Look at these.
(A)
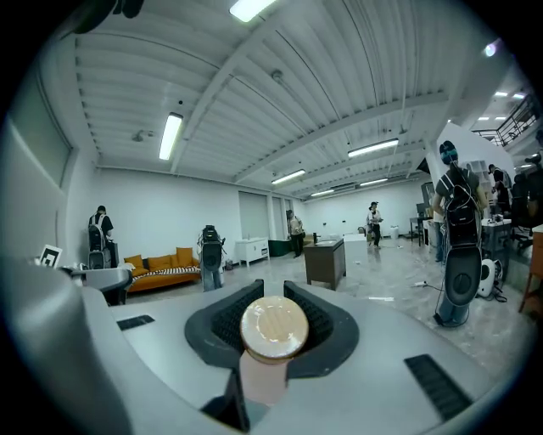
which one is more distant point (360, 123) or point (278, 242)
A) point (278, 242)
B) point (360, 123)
A) point (278, 242)
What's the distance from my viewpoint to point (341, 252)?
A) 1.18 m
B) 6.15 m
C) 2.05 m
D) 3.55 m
C) 2.05 m
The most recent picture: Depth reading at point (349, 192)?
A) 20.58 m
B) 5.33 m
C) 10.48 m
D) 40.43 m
B) 5.33 m
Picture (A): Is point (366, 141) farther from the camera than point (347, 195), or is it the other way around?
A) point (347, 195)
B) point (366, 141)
A) point (347, 195)
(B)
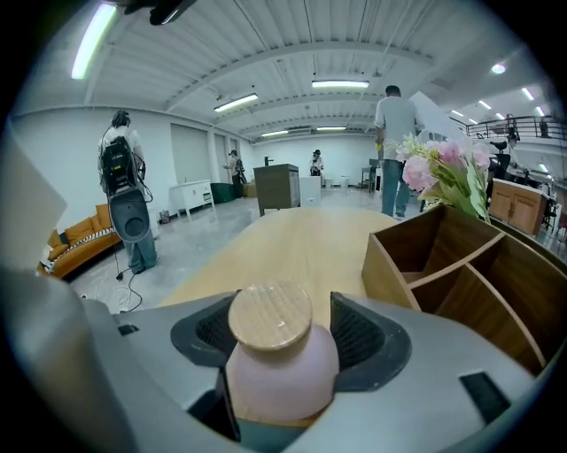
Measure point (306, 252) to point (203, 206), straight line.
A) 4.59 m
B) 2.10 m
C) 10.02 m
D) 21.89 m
A) 4.59 m
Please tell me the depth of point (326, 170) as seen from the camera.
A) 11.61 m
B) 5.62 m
B) 5.62 m
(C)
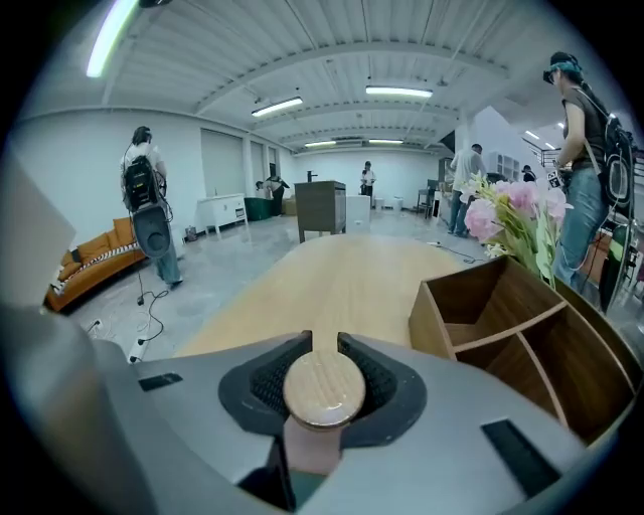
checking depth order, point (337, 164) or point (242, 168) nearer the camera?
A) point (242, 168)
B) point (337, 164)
A) point (242, 168)
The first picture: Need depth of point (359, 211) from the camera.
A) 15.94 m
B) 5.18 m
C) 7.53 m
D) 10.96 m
B) 5.18 m
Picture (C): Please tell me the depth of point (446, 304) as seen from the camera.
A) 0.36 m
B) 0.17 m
B) 0.17 m
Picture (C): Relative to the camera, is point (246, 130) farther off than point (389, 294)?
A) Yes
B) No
A) Yes
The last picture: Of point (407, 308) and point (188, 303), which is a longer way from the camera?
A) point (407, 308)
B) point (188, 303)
B) point (188, 303)
